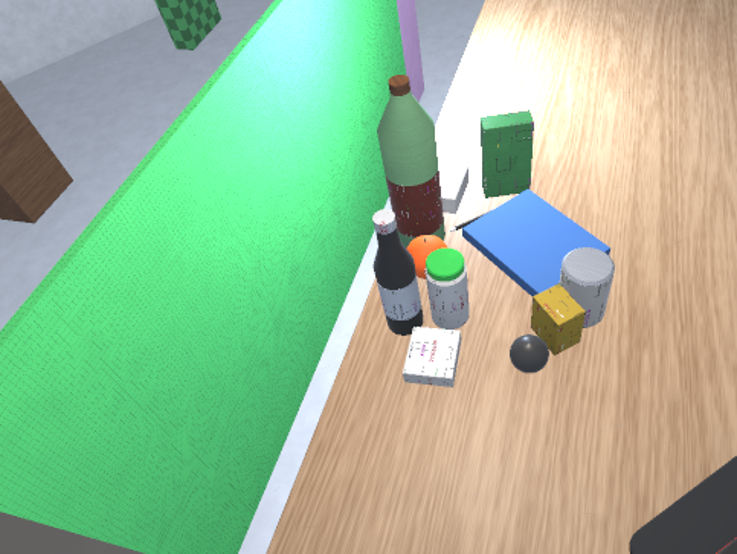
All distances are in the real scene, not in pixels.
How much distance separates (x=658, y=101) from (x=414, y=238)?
64.3 cm

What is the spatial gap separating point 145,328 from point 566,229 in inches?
28.99

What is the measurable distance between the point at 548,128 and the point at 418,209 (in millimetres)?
431

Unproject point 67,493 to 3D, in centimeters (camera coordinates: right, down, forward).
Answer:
(-44.7, 32.4, 89.1)

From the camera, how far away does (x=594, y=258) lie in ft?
2.698

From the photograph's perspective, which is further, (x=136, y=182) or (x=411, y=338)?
(x=136, y=182)

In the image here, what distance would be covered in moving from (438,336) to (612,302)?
28.5cm

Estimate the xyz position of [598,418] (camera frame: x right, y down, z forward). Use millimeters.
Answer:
(319, 196, 777)

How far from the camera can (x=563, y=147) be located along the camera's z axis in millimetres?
1162

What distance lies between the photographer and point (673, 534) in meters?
0.655

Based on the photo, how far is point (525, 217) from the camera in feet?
3.349

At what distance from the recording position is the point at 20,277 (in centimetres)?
220.7

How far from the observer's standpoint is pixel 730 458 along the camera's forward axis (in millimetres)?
709

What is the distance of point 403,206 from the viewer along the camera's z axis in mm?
964

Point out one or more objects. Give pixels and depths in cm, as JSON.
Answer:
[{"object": "block", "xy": [453, 188], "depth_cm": 108.0}, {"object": "box", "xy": [557, 319], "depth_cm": 80.3}, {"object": "ball", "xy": [528, 353], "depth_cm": 80.5}, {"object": "jar", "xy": [447, 289], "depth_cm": 83.7}]

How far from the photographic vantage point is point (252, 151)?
125.9 centimetres
